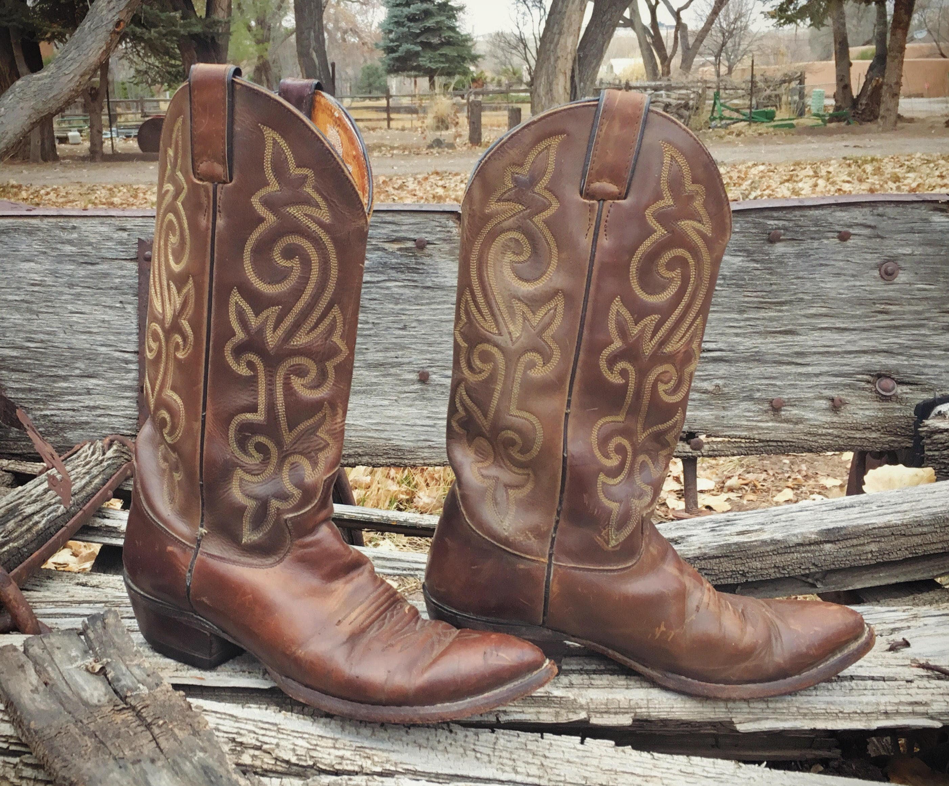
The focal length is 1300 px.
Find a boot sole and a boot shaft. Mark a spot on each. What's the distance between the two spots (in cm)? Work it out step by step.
Boot sole: at (661, 677), depth: about 87.3 cm
Boot shaft: at (581, 326), depth: about 82.8 cm
Gap across the image: about 24.0 cm
Depth gap = 87.3 - 82.8 = 4.5 cm
Distance = sqrt(gap across the image^2 + depth gap^2) = sqrt(24.0^2 + 4.5^2) = 24.4 cm
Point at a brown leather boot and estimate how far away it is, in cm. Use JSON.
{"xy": [276, 426], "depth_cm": 84.0}
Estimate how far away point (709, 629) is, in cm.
86.5
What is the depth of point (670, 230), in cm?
81.1
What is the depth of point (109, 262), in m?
1.180
